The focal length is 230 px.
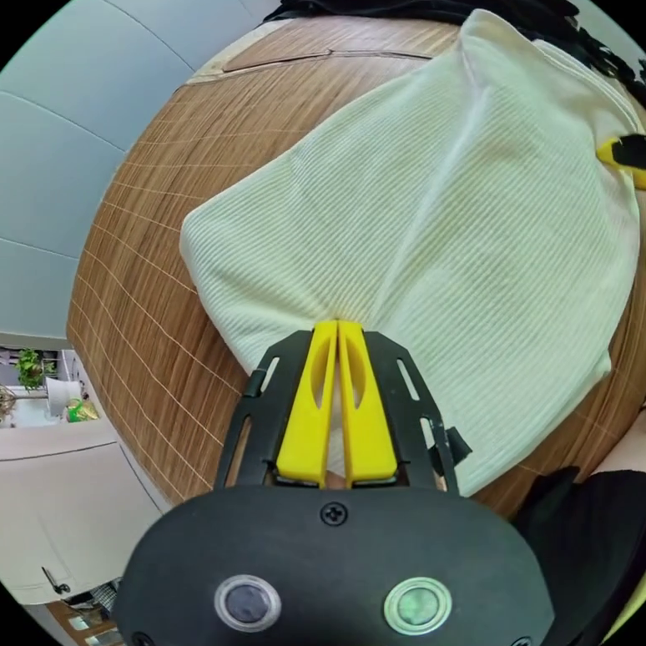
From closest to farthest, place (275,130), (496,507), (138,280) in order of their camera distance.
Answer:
1. (496,507)
2. (275,130)
3. (138,280)

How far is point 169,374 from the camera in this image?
31.8cm

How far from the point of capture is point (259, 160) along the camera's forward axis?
0.968 feet

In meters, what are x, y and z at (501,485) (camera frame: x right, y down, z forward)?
(0.179, 0.164, 0.159)

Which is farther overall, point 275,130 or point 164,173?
point 164,173

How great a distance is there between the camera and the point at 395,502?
45mm

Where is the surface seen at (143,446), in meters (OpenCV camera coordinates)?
(-0.350, 0.232, 0.338)

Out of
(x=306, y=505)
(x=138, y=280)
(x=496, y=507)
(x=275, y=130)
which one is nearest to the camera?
(x=306, y=505)

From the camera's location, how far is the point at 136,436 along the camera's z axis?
347mm

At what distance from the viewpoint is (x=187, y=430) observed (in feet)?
0.970

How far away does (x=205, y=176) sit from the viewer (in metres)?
0.341

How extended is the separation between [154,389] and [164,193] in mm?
390

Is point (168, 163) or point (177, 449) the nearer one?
point (177, 449)

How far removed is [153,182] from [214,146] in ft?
0.674

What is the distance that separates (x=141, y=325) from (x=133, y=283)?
104 mm

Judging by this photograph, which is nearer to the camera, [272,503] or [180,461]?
[272,503]

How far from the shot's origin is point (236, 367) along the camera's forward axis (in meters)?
0.273

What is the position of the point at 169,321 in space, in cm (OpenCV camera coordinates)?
(-24.1, -0.3, 32.7)

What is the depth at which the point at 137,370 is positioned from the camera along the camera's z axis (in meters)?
0.354

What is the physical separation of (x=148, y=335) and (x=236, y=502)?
41.8 cm

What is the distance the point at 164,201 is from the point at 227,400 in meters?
0.411

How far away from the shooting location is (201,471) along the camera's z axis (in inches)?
11.04

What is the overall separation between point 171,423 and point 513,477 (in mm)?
460
